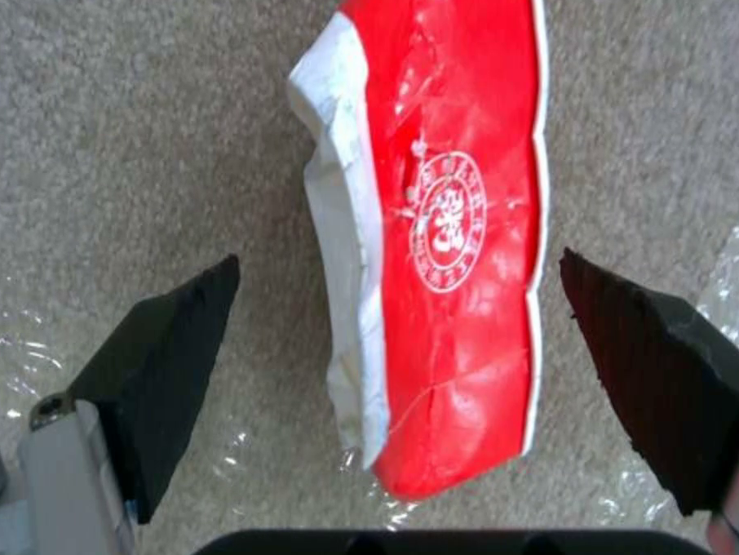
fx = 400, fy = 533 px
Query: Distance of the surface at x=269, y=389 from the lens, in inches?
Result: 7.0 in
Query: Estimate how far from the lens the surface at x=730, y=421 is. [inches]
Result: 2.8 in
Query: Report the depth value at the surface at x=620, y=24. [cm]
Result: 17.4 cm
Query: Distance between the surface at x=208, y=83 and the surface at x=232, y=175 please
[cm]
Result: 2.7 cm
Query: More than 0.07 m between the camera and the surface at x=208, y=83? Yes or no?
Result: Yes
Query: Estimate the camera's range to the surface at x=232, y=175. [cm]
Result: 15.8 cm
